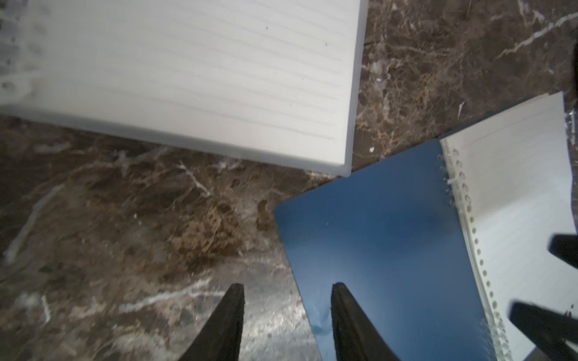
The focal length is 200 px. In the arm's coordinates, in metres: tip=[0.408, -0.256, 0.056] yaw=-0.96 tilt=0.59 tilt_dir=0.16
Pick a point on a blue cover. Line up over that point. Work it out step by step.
Blue cover: pixel (370, 232)
Where the gripper would land: (270, 265)
Offset right in the picture ≈ 0.076 m
Offset up in the picture ≈ 0.016 m
Picture right, in the arm's axes = (cos(yaw), sin(yaw)) = (cos(-0.96), sin(-0.96)) = (0.574, -0.819)
Picture up, in the arm's axes = (-sin(yaw), cos(yaw)) = (0.819, 0.574)
Move = offset right × picture right + offset up × picture up = 0.076 × (0.574, -0.819) + 0.016 × (0.819, 0.574) = (0.057, -0.053) m
New position = tip + move = (0.408, -0.256) + (0.057, -0.053) = (0.465, -0.309) m
Length of the move = √(0.057² + (-0.053)²) = 0.078 m
Lined up before the move (within 0.02 m)? 0.078 ≥ 0.02, so no
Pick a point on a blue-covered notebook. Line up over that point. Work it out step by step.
Blue-covered notebook: pixel (406, 231)
Where the gripper would land: (270, 265)
Offset right in the picture ≈ 0.110 m
Offset up in the picture ≈ 0.016 m
Picture right, in the arm's axes = (cos(yaw), sin(yaw)) = (cos(-0.96), sin(-0.96)) = (0.574, -0.819)
Picture up, in the arm's axes = (-sin(yaw), cos(yaw)) = (0.819, 0.574)
Move = offset right × picture right + offset up × picture up = 0.110 × (0.574, -0.819) + 0.016 × (0.819, 0.574) = (0.076, -0.081) m
New position = tip + move = (0.408, -0.256) + (0.076, -0.081) = (0.484, -0.337) m
Length of the move = √(0.076² + (-0.081)²) = 0.111 m
Lined up before the move (within 0.02 m)? 0.111 ≥ 0.02, so no
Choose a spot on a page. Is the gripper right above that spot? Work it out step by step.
Page: pixel (510, 159)
Where the gripper would land: (270, 265)
Offset right in the picture ≈ 0.220 m
Offset up in the picture ≈ 0.072 m
Picture right, in the arm's axes = (cos(yaw), sin(yaw)) = (cos(-0.96), sin(-0.96)) = (0.574, -0.819)
Picture up, in the arm's axes = (-sin(yaw), cos(yaw)) = (0.819, 0.574)
Move = offset right × picture right + offset up × picture up = 0.220 × (0.574, -0.819) + 0.072 × (0.819, 0.574) = (0.185, -0.139) m
New position = tip + move = (0.408, -0.256) + (0.185, -0.139) = (0.593, -0.395) m
Length of the move = √(0.185² + (-0.139)²) = 0.231 m
Lined up (within 0.02 m)? 0.231 ≥ 0.02, so no
